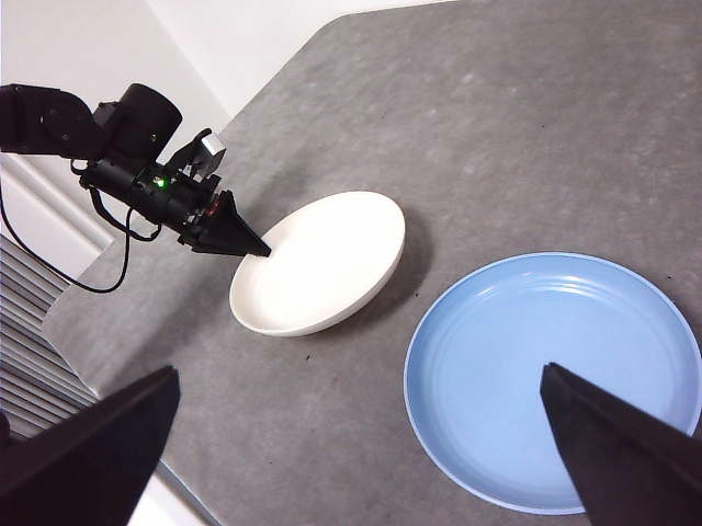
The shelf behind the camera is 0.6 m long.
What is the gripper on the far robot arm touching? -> It is gripping the edge of a white plate.
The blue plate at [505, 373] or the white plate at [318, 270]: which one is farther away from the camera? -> The white plate.
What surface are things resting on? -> They are on a mottled grey tabletop.
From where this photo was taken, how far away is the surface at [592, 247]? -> 16.5 in.
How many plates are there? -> There are two plates.
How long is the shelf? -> The shelf is 0.6 m long.
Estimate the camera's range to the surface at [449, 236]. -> 19.5 in.
